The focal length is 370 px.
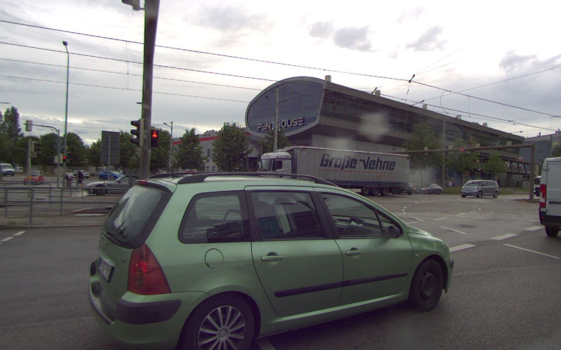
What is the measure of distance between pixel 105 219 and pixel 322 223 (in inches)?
102

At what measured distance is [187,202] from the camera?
2.84 meters

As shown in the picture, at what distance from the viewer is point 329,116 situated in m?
60.2

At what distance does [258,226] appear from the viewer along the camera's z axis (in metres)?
3.52

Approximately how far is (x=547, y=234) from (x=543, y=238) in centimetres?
38

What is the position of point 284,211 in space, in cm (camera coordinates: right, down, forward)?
(3, 32, 339)

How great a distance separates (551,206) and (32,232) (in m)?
13.2

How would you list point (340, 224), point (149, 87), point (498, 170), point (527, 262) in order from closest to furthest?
point (340, 224) → point (527, 262) → point (149, 87) → point (498, 170)

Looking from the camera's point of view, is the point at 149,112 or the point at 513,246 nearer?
the point at 513,246

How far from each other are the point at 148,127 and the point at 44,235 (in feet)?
14.8

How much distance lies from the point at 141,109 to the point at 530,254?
37.6 ft

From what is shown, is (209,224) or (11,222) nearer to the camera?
(209,224)

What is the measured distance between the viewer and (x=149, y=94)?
12553 mm

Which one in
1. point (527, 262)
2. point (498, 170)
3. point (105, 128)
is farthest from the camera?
point (498, 170)

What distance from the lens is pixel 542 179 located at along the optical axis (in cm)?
1018

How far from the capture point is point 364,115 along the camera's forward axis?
6613 cm

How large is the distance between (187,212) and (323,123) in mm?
58777

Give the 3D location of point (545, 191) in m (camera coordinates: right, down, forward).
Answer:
(7.10, 0.42, 10.12)

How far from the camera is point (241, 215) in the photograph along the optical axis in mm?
3464

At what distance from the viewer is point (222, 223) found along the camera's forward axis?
3.25 metres

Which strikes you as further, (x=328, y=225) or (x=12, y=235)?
(x=12, y=235)

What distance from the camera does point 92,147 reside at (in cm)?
7566

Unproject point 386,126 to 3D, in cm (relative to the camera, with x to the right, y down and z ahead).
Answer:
(2003, -876, 7055)
